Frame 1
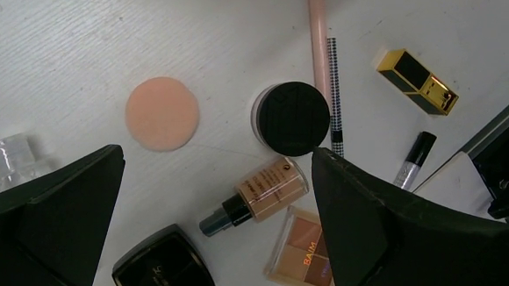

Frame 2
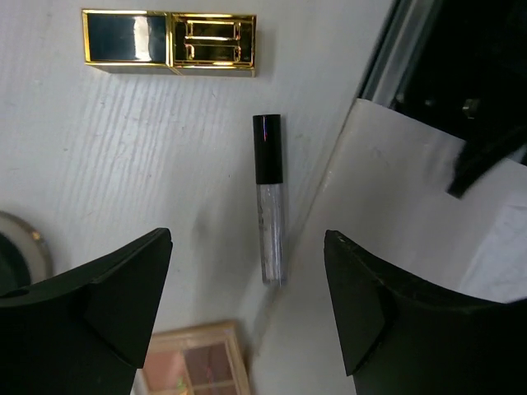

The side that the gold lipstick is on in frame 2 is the left.
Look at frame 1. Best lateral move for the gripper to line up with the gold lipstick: right.
